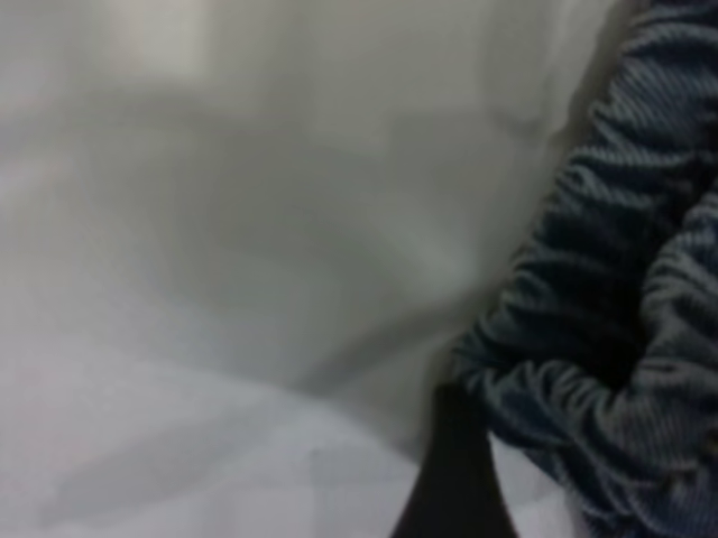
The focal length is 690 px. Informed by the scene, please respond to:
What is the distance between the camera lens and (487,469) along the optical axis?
0.097 m

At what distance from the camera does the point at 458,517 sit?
0.280ft

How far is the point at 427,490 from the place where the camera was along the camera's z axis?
91 millimetres
